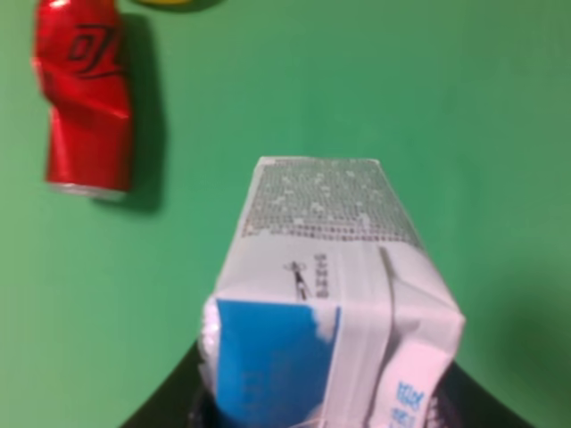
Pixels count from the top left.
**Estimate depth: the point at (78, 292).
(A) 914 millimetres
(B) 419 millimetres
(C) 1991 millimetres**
B

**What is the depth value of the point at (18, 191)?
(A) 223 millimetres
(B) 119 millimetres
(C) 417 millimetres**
C

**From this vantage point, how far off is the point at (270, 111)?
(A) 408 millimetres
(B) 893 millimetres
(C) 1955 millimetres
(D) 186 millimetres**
A

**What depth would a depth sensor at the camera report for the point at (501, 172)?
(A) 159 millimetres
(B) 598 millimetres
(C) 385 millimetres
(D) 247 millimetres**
C

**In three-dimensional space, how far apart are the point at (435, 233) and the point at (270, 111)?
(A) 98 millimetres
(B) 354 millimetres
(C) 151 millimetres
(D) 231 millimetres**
C

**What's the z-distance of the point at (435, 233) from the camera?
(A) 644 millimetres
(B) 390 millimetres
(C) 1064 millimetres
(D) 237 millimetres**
B

